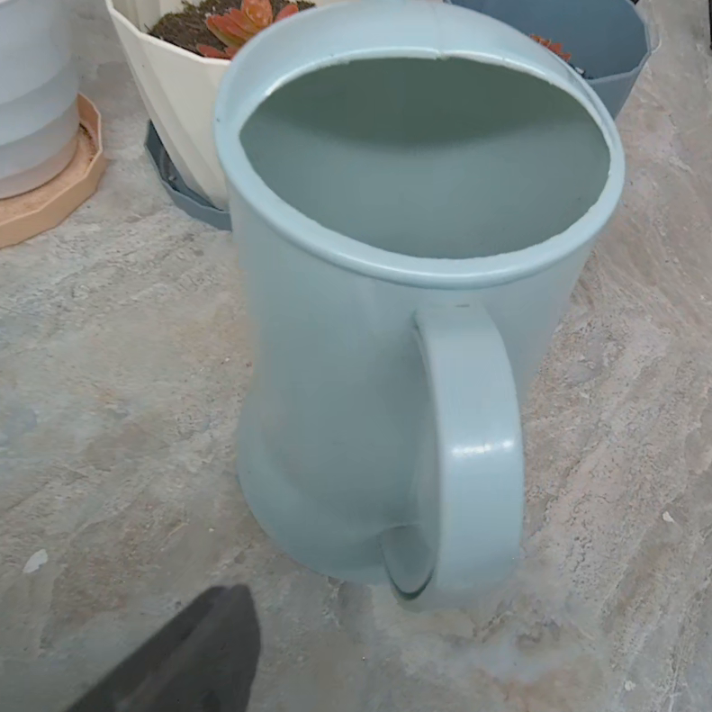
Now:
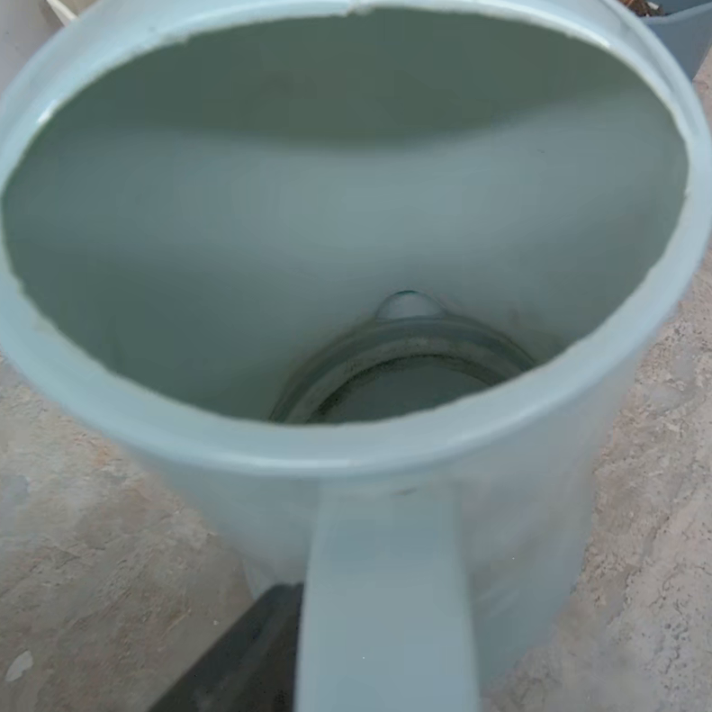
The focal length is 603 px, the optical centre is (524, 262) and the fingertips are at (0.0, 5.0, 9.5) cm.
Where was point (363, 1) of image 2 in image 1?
[445, 53]
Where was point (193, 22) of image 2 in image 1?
[354, 53]
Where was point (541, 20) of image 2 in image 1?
[538, 74]
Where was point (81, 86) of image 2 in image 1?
[283, 83]
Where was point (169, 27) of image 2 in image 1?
[341, 54]
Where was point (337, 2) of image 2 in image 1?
[432, 52]
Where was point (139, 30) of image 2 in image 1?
[320, 53]
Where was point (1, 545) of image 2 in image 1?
[14, 464]
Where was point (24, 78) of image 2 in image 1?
[232, 73]
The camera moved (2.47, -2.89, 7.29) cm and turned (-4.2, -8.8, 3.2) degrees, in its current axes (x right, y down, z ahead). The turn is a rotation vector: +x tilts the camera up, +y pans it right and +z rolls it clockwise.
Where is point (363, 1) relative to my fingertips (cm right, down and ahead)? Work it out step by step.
Match in image 1: (445, 53)
Lens distortion: small
Corrected for the turn = (445, 53) rotated by (4.2, 8.8, -3.2) degrees = (524, 7)
Shift in x = 524 − 363 = 161 px
Pixels from centre = 524 − 524 = 0 px
Depth = (focal length × move right − pixels from centre × move ahead) ÷ shift = (603 × 2.47 − 0 × 7.29) ÷ 161 = (1489.41 − 0) ÷ 161 = 1489.41 ÷ 161 = 9.3 cm
Right of the camera ≈ -2.5 cm
Down from the camera ≈ -3.8 cm
Offset = (right, down, depth) − fingertips = (-2.5, -3.8, 9.3) − (0.0, 5.0, 9.5) = (-2.5, -8.8, -0.2) cm
If I closed now, would that point be between the fingertips? no
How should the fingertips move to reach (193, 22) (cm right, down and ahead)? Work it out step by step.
Match in image 1: (354, 53)
Lens distortion: small
Corrected for the turn = (354, 53) rotated by (4.2, 8.8, -3.2) degrees = (435, 17)
Shift in x = 435 − 193 = 242 px
Pixels from centre = 435 − 524 = -89 px
Depth = (focal length × move right − pixels from centre × move ahead) ÷ shift = (603 × 2.47 − (-89) × 7.29) ÷ 242 = (1489.41 − (-648.81)) ÷ 242 = 2138.22 ÷ 242 = 8.8 cm
Right of the camera ≈ -4.9 cm
Down from the camera ≈ -3.3 cm
Offset = (right, down, depth) − fingertips = (-4.9, -3.3, 8.8) − (0.0, 5.0, 9.5) = (-4.9, -8.3, -0.7) cm
If I closed now, would that point be between the fingertips? no
